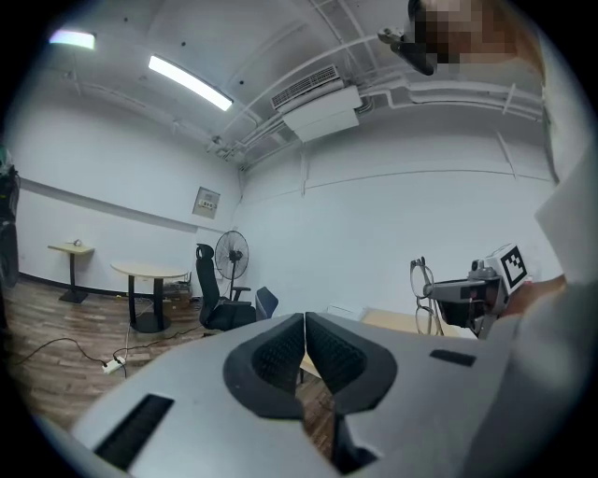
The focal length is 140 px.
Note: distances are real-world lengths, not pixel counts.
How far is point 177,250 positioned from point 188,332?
5.044 feet

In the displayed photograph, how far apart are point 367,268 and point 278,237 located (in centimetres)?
129.5

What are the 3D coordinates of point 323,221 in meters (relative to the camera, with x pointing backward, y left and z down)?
(-1.683, -0.277, -0.207)

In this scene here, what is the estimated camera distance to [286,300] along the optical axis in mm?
1783

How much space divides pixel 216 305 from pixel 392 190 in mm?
2154

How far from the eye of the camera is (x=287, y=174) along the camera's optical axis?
2.265 m

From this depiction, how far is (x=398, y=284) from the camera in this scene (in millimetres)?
1086

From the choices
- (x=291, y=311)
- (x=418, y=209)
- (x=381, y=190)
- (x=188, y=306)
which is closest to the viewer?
(x=418, y=209)

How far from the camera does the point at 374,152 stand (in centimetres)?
144.2

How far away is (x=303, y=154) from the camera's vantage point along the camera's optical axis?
2.021m

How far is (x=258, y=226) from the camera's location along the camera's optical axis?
244.0 centimetres

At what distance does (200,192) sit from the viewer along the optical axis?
2.363 meters

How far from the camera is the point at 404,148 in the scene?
1223 millimetres

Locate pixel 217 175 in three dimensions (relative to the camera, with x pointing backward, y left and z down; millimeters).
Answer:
(-2605, 1783, -1343)

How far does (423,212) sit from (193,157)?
12.055ft

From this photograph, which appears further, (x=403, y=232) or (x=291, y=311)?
(x=291, y=311)

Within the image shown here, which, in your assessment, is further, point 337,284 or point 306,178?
point 306,178

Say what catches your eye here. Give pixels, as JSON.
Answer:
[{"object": "glasses", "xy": [423, 280]}]
